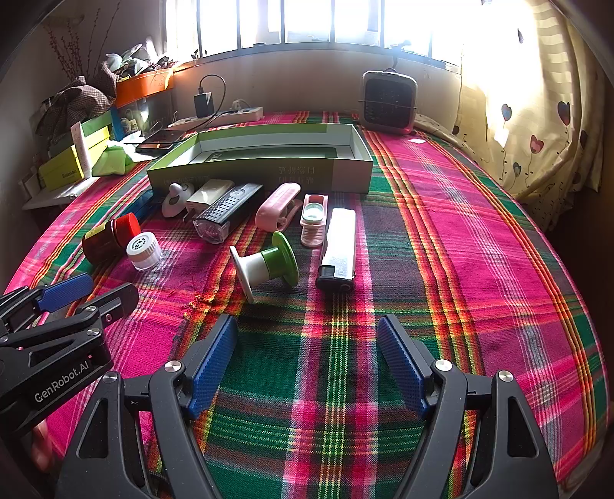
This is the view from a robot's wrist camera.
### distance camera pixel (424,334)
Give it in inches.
Looks like 5 inches.

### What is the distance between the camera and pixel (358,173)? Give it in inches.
Maybe 8 inches.

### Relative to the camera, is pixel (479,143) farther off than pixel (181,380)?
Yes.

